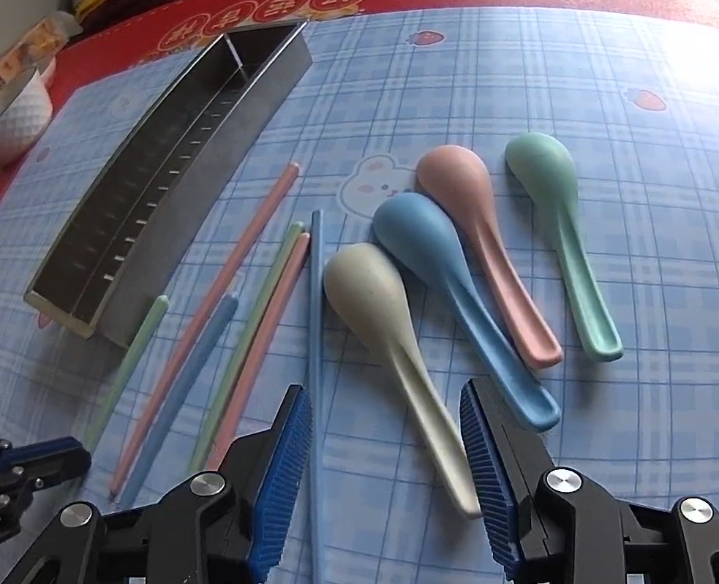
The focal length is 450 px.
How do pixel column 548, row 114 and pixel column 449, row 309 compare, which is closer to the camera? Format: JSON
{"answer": "pixel column 449, row 309"}
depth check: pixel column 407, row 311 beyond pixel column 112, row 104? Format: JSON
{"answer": false}
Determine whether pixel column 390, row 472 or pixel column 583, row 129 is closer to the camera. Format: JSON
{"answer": "pixel column 390, row 472"}
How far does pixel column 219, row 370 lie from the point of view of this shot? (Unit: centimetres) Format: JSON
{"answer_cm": 22.8}
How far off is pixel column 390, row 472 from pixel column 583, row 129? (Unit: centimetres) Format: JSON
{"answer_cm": 22.7}
